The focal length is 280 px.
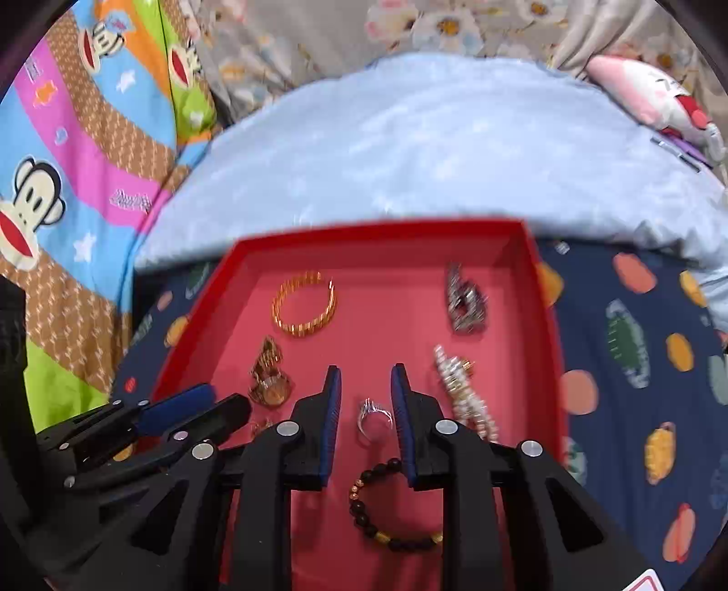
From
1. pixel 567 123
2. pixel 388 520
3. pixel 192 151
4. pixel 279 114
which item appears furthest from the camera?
pixel 279 114

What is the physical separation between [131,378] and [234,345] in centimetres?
17.4

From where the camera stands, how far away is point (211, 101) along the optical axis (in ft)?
2.051

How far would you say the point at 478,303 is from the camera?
176 mm

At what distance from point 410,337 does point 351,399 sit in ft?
0.191

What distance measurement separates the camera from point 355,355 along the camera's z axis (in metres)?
0.193

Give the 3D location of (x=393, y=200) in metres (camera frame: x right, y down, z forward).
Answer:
(0.025, -0.093, 0.234)

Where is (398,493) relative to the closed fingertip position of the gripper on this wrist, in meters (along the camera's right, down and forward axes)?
(0.017, 0.066, 0.001)

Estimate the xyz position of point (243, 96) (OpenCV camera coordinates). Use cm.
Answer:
(-45.6, -78.4, 76.0)

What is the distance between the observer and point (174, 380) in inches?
6.72

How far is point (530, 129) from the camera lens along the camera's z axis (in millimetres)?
292

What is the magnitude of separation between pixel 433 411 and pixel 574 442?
0.367 ft

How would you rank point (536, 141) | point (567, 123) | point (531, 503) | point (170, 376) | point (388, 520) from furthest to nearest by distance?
point (567, 123)
point (536, 141)
point (170, 376)
point (388, 520)
point (531, 503)

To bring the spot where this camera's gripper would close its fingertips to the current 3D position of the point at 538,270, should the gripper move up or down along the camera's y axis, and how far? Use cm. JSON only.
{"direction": "up", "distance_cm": 5.7}

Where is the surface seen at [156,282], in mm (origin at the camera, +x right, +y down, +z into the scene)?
(-329, -37, 355)

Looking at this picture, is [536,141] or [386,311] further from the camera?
[536,141]

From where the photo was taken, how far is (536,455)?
0.200 ft

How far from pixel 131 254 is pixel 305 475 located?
48.3cm

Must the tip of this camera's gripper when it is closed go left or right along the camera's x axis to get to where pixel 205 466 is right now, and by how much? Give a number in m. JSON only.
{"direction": "left", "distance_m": 0.044}

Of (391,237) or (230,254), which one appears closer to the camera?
(391,237)

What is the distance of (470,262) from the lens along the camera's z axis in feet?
0.672

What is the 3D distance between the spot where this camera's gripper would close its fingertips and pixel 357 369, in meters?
0.057

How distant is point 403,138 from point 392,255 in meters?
0.206

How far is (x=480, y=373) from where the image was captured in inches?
6.38

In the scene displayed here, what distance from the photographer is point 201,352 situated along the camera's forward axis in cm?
19.9

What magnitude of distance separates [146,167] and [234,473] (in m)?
0.664
